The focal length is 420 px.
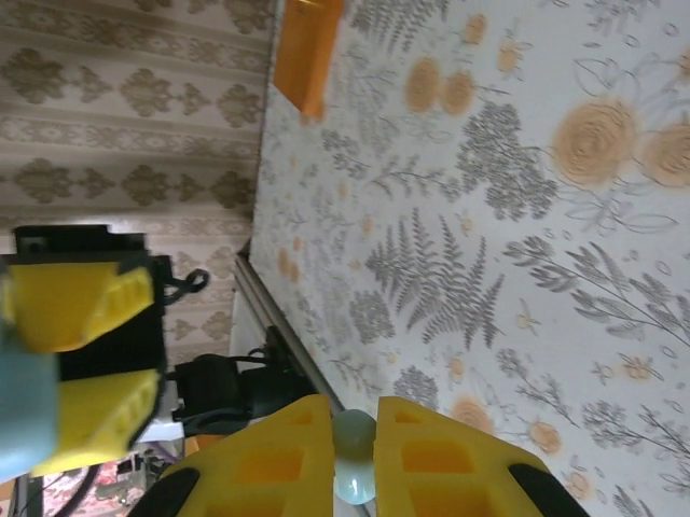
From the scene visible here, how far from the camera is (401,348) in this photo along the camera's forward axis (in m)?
0.354

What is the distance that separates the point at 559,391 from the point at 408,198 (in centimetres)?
17.7

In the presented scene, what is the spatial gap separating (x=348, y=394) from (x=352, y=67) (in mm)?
328

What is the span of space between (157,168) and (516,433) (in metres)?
0.631

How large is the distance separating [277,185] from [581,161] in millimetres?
442

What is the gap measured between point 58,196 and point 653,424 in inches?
28.95

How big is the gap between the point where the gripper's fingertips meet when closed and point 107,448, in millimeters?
119

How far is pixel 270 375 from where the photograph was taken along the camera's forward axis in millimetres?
538

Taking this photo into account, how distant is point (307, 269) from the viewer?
512 millimetres

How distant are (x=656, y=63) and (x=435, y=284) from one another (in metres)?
0.184

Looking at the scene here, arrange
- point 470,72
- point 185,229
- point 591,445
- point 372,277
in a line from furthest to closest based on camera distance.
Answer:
point 185,229 > point 372,277 > point 470,72 > point 591,445

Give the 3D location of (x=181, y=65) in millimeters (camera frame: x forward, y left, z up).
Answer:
(622, 248, 288)

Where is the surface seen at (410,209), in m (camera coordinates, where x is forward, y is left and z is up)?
(0.337, -0.050, 0.039)

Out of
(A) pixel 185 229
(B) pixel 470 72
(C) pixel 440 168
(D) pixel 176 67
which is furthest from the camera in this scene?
(A) pixel 185 229

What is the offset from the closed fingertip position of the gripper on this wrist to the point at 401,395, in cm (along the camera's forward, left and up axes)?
(26.3, -4.4, -8.1)

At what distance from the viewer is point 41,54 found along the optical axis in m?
0.543

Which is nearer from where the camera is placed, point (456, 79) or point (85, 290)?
point (85, 290)

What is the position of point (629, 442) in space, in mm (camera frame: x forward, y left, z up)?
(198, -134, -88)

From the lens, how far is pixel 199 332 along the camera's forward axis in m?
0.829

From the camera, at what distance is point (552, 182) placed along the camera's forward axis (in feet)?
0.750

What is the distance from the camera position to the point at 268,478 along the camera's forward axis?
0.072 meters

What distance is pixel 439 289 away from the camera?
1.020 feet

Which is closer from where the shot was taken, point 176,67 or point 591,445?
point 591,445

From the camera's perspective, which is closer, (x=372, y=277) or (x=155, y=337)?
(x=155, y=337)

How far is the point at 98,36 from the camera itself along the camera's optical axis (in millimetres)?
563

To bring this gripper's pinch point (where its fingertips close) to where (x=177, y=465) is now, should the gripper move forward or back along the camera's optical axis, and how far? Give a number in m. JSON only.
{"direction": "back", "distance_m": 0.030}

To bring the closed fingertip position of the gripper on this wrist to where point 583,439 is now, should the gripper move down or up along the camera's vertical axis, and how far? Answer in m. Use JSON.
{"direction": "down", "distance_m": 0.060}
